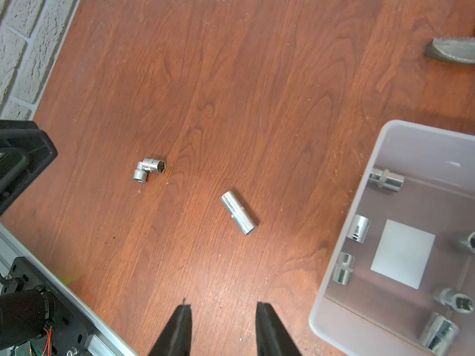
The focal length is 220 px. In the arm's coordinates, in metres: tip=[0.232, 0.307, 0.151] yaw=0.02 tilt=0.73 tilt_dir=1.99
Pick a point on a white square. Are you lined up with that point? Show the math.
White square: at (403, 252)
Where the gripper would land, going straight down: (273, 273)
Error right in the image ≈ 0.113 m
Error up in the image ≈ 0.022 m
Image right, in the arm's axes = (cos(yaw), sin(yaw)) = (cos(0.02), sin(0.02)) = (1.000, 0.020)
Image up, in the arm's axes = (-sin(yaw), cos(yaw)) = (-0.020, 1.000)
Move = error right × image right + error up × image up = 0.113 × (1.000, 0.020) + 0.022 × (-0.020, 1.000) = (0.113, 0.024) m
Goal = tip + move = (0.232, 0.307) + (0.113, 0.024) = (0.345, 0.331) m
Length of the move = √(0.113² + 0.024²) = 0.116 m
Lined up (within 0.02 m)? 0.116 ≥ 0.02, so no
